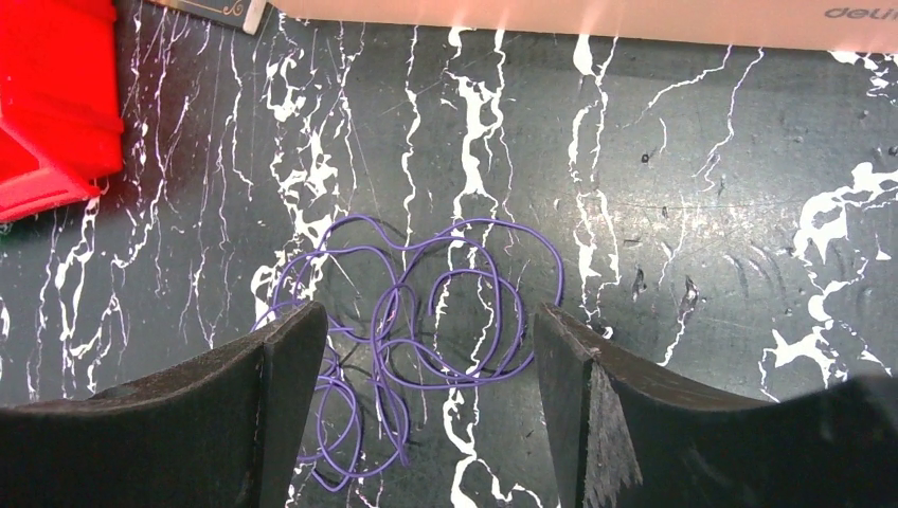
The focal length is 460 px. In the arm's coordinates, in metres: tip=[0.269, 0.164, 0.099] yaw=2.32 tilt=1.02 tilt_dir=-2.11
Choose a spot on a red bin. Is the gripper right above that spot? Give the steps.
Red bin: at (60, 122)
Spot straight below the gripper: (503, 306)
Offset right in the image ≈ -0.287 m
Offset up in the image ≈ 0.123 m
Image right, in the arm's axes = (cos(yaw), sin(yaw)) = (cos(2.32), sin(2.32)) = (-0.681, 0.732)
Image up, in the arm's axes = (-sin(yaw), cos(yaw)) = (-0.732, -0.681)
Move = offset right · image right + offset up · image up = -0.287 · (-0.681, 0.732) + 0.123 · (-0.732, -0.681) = (0.105, -0.294) m
New position = tip + move = (0.269, 0.164) + (0.105, -0.294) = (0.374, -0.130) m
Distance to move = √(0.105² + (-0.294)²) = 0.312 m
Lined up (within 0.02 m)? 0.312 ≥ 0.02, so no
